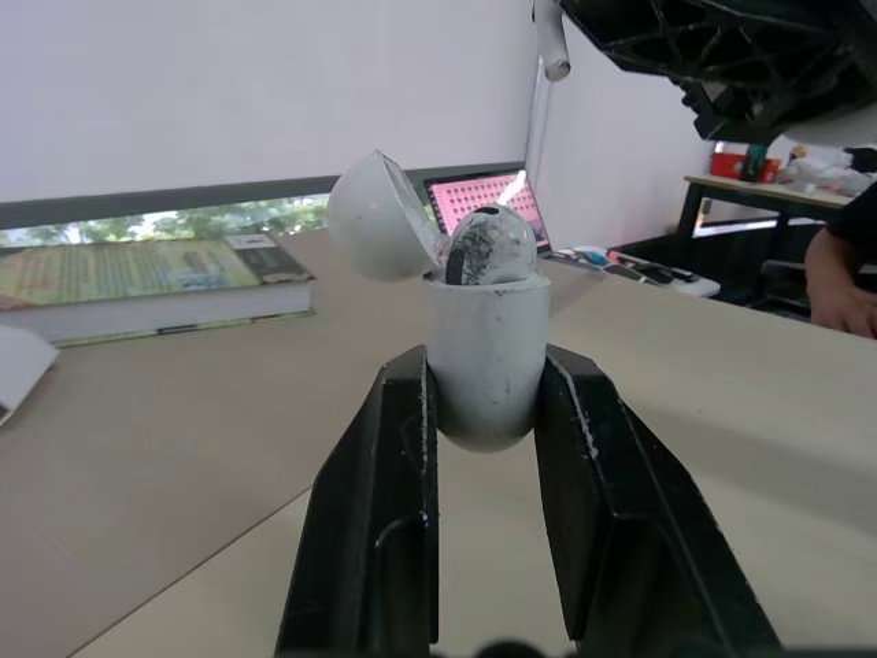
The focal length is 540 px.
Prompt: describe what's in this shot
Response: A black two-finger gripper holds a small white rounded case with its lid open above a beige table, with a book, a laptop and part of a person's arm in the background.

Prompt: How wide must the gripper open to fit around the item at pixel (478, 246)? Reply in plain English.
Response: roughly 13 mm

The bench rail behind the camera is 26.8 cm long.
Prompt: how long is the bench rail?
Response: 26.8 cm

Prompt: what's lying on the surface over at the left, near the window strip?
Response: It's a thick book with a green and yellow cover.

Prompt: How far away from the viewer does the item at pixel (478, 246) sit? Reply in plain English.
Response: 80 mm from the camera.

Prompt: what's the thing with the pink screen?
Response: a laptop

